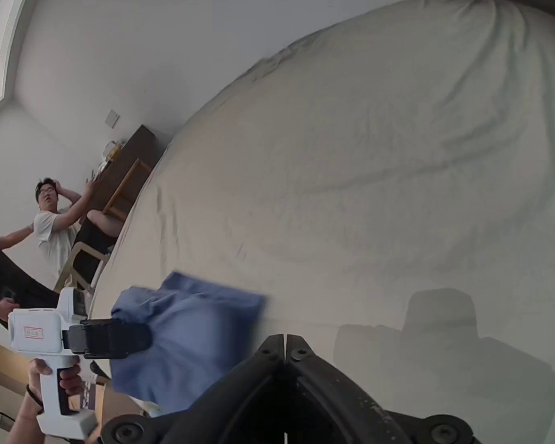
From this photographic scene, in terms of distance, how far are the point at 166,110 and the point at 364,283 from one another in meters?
1.728

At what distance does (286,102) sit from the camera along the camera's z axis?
50.3cm

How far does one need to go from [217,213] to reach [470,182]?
1.208 ft

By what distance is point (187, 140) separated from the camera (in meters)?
0.971

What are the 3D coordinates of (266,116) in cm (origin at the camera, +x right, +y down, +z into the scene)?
(-3.0, -25.9, 52.5)

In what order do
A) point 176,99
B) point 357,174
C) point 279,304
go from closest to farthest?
point 279,304 < point 357,174 < point 176,99

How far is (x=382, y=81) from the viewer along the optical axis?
330 millimetres

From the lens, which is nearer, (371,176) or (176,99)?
(371,176)

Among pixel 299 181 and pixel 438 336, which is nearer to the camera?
pixel 438 336

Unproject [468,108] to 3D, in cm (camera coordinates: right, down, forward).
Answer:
(23.3, -14.8, 19.6)

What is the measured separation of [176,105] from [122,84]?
0.468m

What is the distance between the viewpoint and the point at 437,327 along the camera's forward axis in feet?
0.410

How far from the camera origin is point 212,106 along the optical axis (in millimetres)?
1145

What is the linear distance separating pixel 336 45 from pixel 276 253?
29.30 inches

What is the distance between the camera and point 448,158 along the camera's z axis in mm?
187

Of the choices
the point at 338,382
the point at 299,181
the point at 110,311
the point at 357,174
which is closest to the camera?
the point at 338,382

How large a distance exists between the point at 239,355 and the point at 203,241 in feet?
0.710

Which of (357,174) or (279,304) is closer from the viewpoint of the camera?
(279,304)

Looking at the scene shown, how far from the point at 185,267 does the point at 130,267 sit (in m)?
0.352

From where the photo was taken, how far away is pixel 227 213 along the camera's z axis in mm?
373

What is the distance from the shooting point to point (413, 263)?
16.2cm

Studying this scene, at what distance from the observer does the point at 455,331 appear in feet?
0.376

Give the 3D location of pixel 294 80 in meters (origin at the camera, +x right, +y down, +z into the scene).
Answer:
(0.043, -0.407, 0.581)
